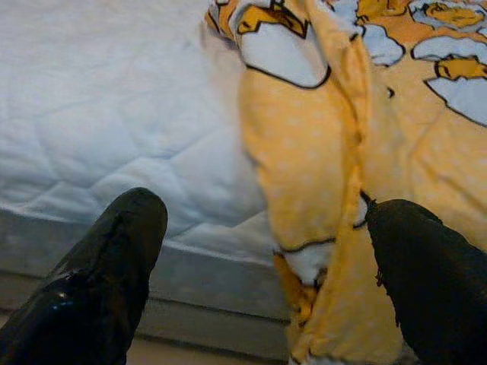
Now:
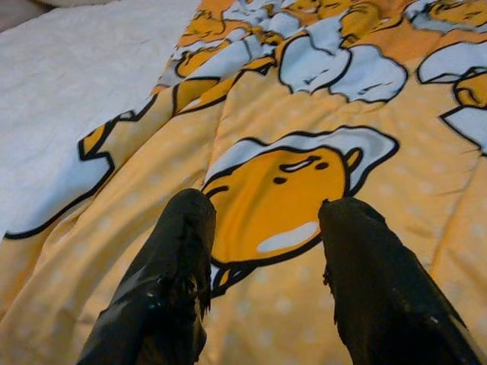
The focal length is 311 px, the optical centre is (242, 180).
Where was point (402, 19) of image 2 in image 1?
[405, 11]
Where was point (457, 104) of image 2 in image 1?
[436, 75]
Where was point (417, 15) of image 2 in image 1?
[417, 11]
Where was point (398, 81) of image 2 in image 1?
[397, 55]
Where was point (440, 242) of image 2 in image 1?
[412, 150]
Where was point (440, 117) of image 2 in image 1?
[423, 81]
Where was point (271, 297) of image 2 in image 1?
[309, 160]
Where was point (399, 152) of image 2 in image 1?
[394, 98]
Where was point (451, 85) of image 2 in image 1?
[434, 63]
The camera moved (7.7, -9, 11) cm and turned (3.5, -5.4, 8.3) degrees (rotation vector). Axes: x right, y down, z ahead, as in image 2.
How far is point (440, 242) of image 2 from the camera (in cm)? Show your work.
Same point in image 1: (412, 150)
Lens distortion: small
Without the rotation = (412, 150) rotated by (-3.5, 5.4, -8.3) degrees = (446, 140)
Disparity in y = 140 - 242 = -102 px
Pixels from centre = 140 - 180 = -40 px
Depth = (focal length * move down - pixels from centre * move ahead) / disparity = (311 * (-9) - (-40) * 11) / (-102) = (-2799 - (-440)) / (-102) = -2359 / (-102) = 23.1 cm
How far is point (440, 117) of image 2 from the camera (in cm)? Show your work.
Same point in image 1: (423, 81)
Lens distortion: small
Without the rotation = (423, 81) rotated by (-3.5, 5.4, -8.3) degrees = (444, 68)
Disparity in y = 68 - 117 = -49 px
Pixels from centre = 68 - 180 = -112 px
Depth = (focal length * move down - pixels from centre * move ahead) / disparity = (311 * (-9) - (-112) * 11) / (-49) = (-2799 - (-1232)) / (-49) = -1567 / (-49) = 32.0 cm
